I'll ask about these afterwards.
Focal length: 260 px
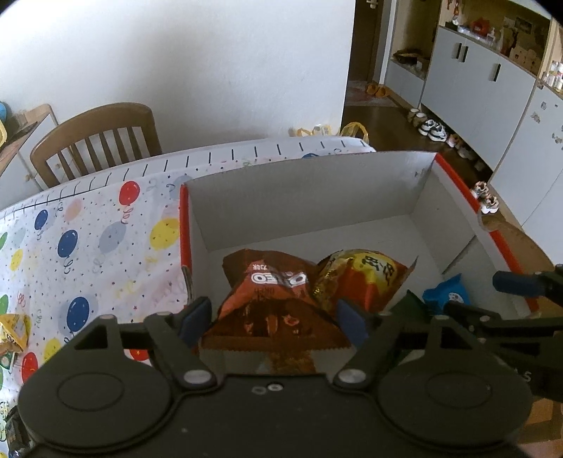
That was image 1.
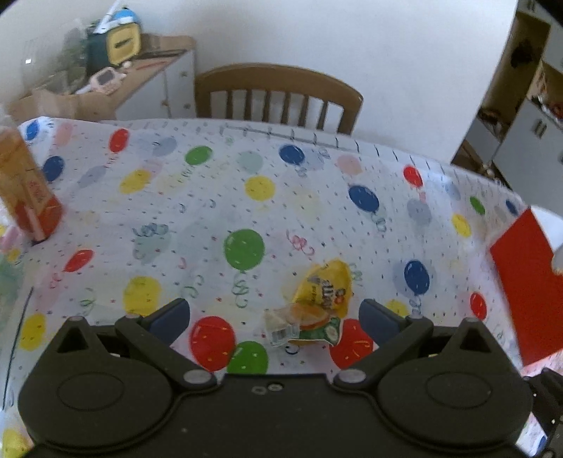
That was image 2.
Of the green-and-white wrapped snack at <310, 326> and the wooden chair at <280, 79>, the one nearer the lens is the green-and-white wrapped snack.
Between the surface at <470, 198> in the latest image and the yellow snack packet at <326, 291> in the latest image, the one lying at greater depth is the surface at <470, 198> in the latest image.
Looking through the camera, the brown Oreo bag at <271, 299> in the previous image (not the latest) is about 13.7 centimetres away.
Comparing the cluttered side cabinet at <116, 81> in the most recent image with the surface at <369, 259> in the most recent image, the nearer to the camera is the surface at <369, 259> in the most recent image.
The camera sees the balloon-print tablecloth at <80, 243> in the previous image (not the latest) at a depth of 30.5 centimetres.
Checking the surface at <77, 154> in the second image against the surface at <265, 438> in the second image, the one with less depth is the surface at <265, 438> in the second image.
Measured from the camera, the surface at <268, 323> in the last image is 20.4 centimetres away.
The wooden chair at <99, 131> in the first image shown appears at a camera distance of 56.9 centimetres.
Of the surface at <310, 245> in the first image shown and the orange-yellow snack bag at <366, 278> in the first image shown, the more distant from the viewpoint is the surface at <310, 245> in the first image shown.
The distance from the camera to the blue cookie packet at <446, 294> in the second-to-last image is 21.4 centimetres.
